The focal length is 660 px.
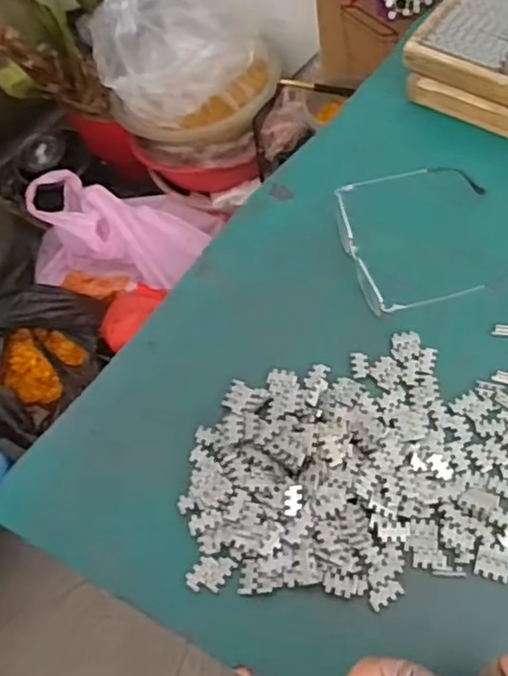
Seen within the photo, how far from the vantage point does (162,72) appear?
1095 millimetres

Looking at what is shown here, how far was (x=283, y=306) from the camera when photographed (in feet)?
1.75

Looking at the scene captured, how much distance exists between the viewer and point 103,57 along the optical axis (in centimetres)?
113.8

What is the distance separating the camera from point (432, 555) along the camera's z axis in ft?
1.36

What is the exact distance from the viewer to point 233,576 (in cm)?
42.7

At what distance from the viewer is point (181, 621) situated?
0.42m

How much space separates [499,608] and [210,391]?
0.813 feet

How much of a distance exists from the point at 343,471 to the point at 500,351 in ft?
0.52

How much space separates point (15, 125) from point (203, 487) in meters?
1.29

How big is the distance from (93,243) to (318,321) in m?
0.79

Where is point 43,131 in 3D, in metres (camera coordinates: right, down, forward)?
(-0.418, -0.431, 1.524)

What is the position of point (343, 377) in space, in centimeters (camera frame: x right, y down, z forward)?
(7.0, 3.0, 49.0)

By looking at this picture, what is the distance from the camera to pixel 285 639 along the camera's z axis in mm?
405

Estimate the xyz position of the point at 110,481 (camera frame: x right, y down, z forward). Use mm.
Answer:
(-89, 97, 469)

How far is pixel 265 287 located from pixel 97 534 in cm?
22.0

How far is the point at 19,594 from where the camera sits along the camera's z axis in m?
1.08

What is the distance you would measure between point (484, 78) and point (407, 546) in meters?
0.42

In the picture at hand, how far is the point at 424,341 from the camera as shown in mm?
498
